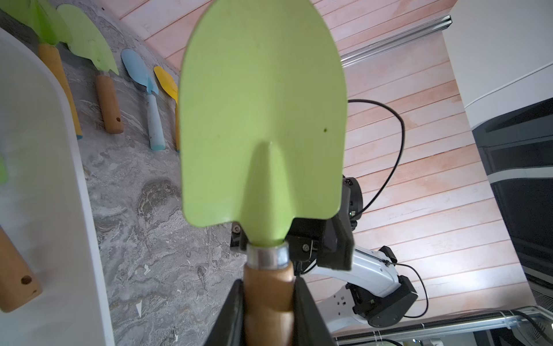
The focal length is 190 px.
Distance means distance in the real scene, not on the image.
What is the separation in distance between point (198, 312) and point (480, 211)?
38.05 inches

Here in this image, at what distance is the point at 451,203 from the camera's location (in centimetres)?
71.8

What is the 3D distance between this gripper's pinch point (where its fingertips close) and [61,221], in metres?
0.207

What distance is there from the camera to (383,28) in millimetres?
681

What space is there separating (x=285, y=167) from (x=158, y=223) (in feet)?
1.159

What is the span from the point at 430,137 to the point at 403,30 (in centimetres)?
38.6

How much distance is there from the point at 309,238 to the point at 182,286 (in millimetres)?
309

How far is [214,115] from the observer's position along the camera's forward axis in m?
0.060

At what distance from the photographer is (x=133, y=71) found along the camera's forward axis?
359 mm

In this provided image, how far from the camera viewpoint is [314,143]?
0.236 feet

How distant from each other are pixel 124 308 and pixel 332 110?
34.2 centimetres

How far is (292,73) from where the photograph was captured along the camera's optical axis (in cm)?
6.3

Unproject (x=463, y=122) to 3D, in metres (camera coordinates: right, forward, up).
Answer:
(0.706, 0.712, 0.187)

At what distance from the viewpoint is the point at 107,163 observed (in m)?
0.282

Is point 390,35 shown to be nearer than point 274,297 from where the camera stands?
No

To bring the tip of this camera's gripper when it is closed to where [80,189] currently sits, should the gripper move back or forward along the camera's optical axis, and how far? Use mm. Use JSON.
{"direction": "forward", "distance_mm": 81}

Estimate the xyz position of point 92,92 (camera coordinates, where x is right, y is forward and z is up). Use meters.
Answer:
(-0.266, 0.286, 0.118)

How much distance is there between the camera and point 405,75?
742 mm

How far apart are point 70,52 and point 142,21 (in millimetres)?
217

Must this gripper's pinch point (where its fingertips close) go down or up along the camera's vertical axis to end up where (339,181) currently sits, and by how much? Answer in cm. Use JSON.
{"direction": "up", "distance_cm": 4.9}

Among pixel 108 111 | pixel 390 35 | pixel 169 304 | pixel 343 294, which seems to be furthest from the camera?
pixel 390 35

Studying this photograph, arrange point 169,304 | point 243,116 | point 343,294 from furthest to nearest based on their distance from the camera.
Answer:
point 343,294 → point 169,304 → point 243,116

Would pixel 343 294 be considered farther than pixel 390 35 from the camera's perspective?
No

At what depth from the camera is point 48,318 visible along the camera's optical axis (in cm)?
17.0

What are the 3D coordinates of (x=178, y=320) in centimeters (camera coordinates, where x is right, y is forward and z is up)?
(-16.2, 33.4, -23.2)

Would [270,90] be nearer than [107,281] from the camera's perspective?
Yes

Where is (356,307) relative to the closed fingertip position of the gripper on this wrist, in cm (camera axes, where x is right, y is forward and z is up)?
(17.2, 29.7, -19.7)
